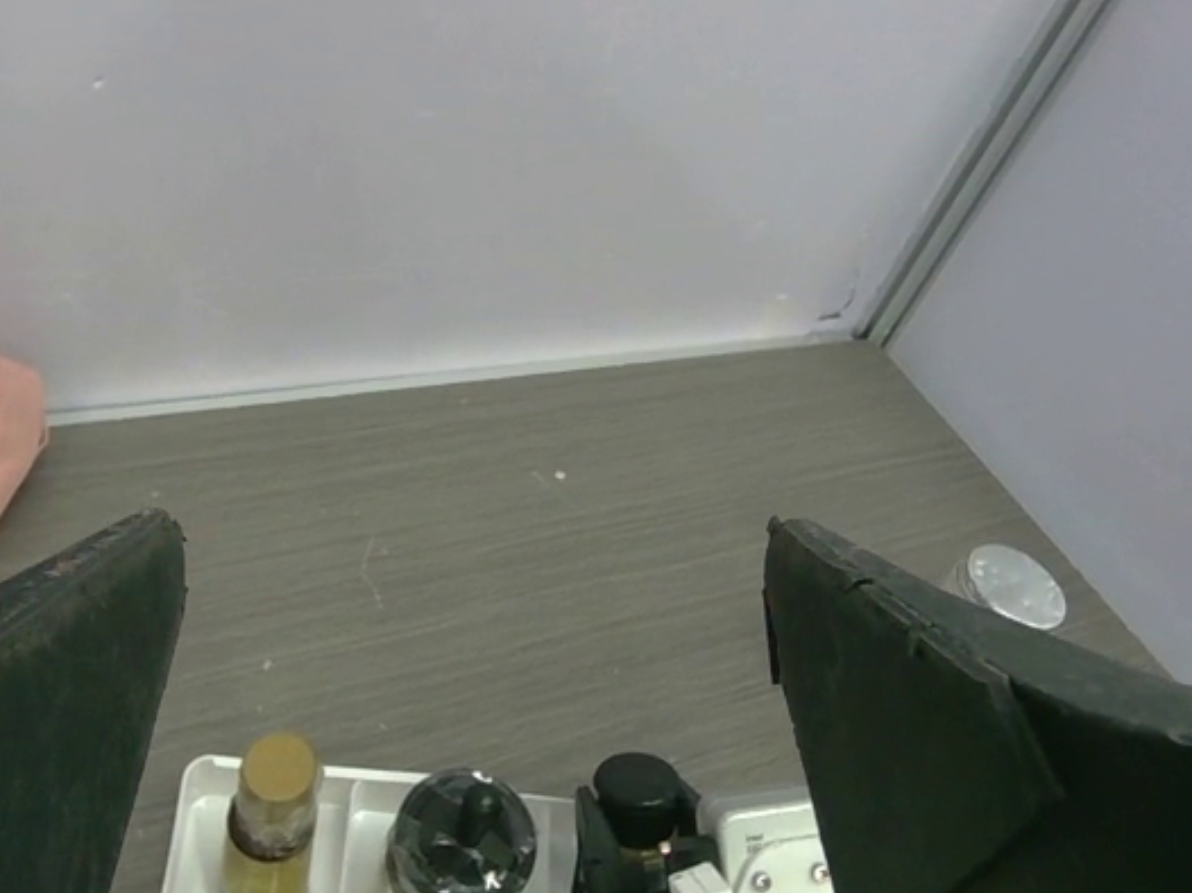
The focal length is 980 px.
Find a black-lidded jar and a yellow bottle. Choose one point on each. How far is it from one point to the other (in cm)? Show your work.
Black-lidded jar: pixel (458, 851), depth ≈ 40.5 cm
Yellow bottle: pixel (266, 835), depth ≈ 38.4 cm
Difference across the image ≈ 7.7 cm
Depth difference = 40.5 - 38.4 = 2.1 cm
Total distance = √(difference across the image² + depth difference²) = √(7.7² + 2.1²) = 8.0 cm
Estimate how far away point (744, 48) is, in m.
0.681
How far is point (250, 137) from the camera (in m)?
0.593
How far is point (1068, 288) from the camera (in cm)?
79.4
